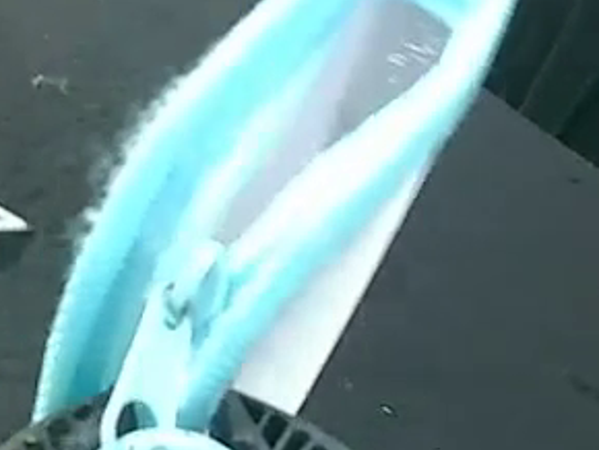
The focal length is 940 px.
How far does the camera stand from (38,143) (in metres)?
0.393

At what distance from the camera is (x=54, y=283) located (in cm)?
35.1

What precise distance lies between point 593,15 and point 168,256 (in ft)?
1.996

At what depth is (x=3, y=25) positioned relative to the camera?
434 millimetres

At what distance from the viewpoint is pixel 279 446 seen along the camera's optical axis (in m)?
0.113

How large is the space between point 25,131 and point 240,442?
12.22 inches

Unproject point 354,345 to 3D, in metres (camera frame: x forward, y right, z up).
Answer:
(0.370, 0.022, -0.048)

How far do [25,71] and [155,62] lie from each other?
61 millimetres

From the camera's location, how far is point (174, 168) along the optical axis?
12.7 centimetres

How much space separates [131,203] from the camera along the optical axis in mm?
123

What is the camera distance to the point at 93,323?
0.127 m

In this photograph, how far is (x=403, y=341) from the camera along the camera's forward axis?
377 millimetres

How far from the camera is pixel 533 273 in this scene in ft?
1.374

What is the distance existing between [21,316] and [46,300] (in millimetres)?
12

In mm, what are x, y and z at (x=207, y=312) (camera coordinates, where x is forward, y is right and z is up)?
(120, -12, -11)

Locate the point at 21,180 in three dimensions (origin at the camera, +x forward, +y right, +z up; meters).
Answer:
(0.378, -0.114, 0.018)
